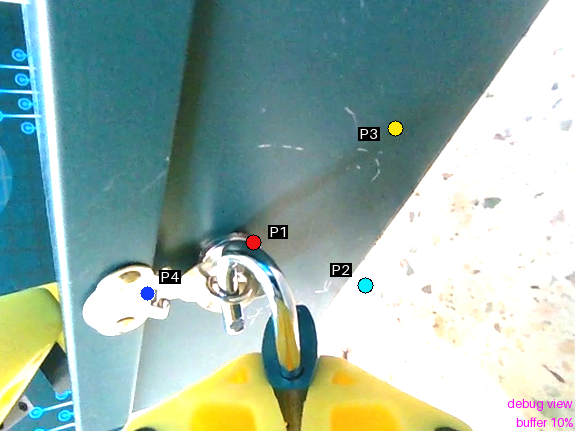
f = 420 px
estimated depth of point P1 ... 8.0 cm
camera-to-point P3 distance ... 7.7 cm
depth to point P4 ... 7.9 cm
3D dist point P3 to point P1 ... 3.4 cm
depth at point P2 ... 11.7 cm
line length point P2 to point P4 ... 6.2 cm
